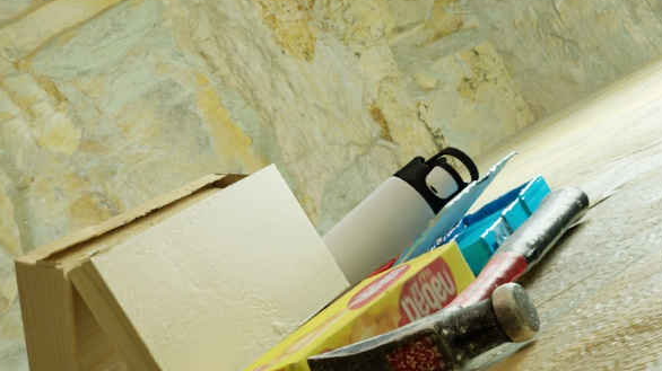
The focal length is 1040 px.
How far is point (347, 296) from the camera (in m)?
0.84
